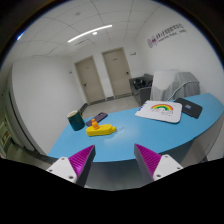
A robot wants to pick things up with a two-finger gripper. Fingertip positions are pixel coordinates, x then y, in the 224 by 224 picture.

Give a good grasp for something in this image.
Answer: [[90, 124], [100, 124]]

